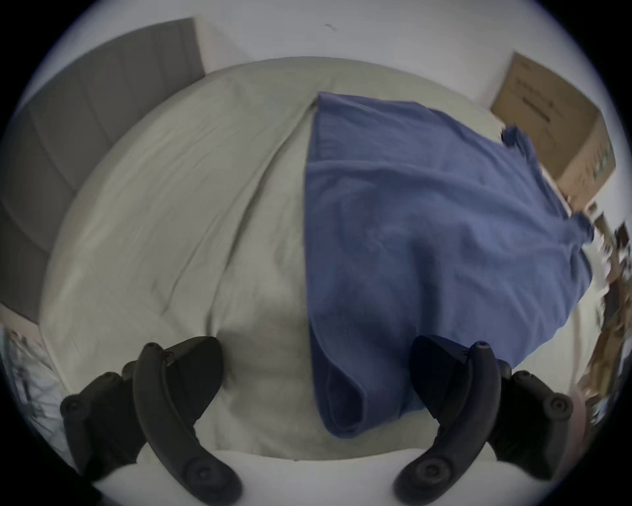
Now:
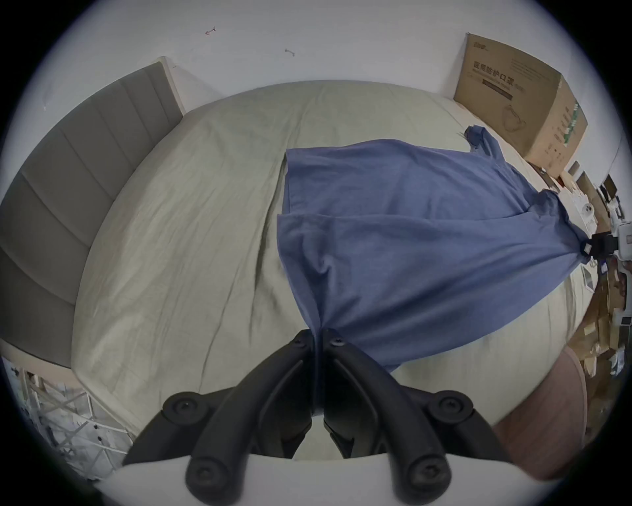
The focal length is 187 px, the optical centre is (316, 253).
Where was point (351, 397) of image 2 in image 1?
on the gripper
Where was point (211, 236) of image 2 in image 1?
[195, 173]
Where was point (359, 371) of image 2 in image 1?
on the gripper
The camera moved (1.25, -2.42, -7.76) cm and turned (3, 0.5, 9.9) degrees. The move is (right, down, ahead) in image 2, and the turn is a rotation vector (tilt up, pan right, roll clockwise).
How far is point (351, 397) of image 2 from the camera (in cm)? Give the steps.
Same point in image 1: it moves with the camera, so can't triangulate
Estimated depth ≈ 6.2 cm
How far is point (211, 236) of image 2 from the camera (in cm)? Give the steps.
Same point in image 1: (195, 173)
Lens distortion: too large to triangulate
Estimated depth ≈ 22.1 cm
